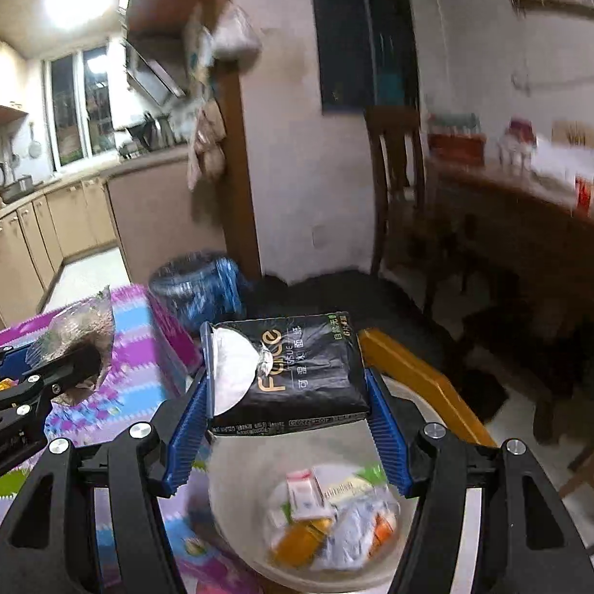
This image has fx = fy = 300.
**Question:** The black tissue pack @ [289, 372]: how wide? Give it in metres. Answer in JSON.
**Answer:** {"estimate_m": 0.059}

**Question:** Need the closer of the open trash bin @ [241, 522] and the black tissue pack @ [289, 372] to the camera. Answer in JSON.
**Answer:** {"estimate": "black tissue pack"}

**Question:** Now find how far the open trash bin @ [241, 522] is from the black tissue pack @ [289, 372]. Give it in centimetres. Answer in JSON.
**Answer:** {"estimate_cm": 32.1}

